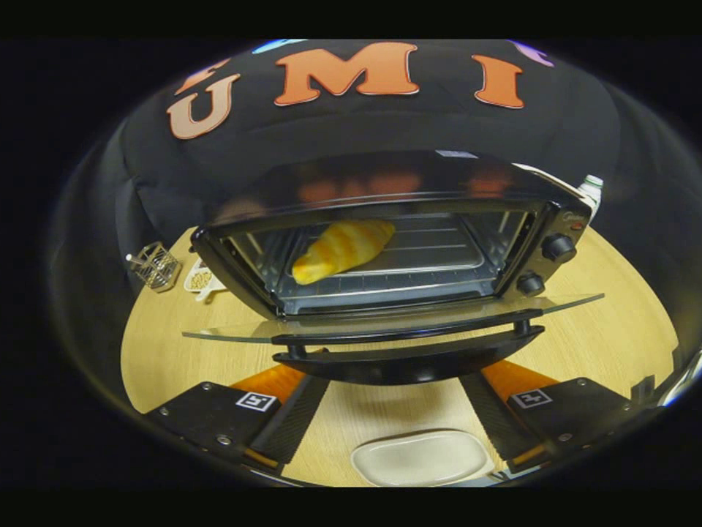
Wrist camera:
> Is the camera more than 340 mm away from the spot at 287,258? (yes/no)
no
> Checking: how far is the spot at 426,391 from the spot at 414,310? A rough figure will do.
approximately 105 mm
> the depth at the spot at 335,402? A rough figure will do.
approximately 176 mm
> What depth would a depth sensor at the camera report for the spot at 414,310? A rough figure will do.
approximately 216 mm
